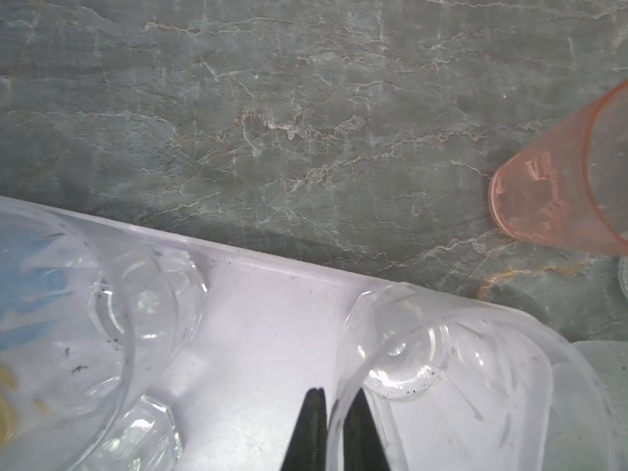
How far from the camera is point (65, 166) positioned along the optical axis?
18.7 centimetres

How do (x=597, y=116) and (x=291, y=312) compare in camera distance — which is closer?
(x=597, y=116)

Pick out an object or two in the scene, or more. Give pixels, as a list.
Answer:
- short clear glass (463, 383)

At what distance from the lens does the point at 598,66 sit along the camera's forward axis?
0.193m

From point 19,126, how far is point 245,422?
218 millimetres

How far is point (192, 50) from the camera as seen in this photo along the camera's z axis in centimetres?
19.1

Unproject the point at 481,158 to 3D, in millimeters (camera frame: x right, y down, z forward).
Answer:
(116, -49, 189)

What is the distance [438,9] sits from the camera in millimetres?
194

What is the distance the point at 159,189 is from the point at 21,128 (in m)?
0.089

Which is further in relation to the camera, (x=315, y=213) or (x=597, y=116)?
(x=315, y=213)

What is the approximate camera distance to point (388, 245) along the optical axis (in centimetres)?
18.6

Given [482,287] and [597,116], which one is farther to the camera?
[482,287]

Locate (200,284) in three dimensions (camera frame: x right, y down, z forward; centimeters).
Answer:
(-6.9, 2.8, 18.1)

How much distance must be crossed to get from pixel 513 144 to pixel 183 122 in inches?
8.72

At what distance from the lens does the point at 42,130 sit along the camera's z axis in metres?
0.188

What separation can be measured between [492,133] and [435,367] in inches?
5.99

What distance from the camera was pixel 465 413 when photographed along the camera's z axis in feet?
0.578

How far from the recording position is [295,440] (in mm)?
70
